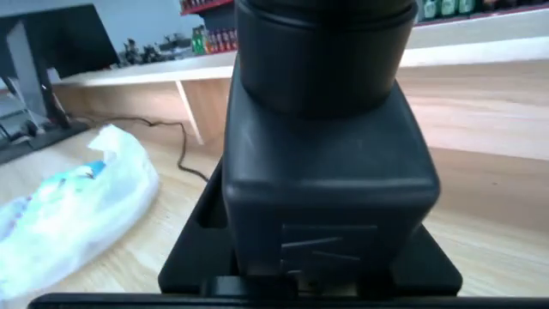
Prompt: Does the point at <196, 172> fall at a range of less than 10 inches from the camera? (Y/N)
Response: N

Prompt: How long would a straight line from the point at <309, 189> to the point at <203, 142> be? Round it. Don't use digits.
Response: twenty-four inches

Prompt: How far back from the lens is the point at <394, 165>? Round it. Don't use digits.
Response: two inches

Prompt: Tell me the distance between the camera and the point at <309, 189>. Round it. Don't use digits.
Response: two inches

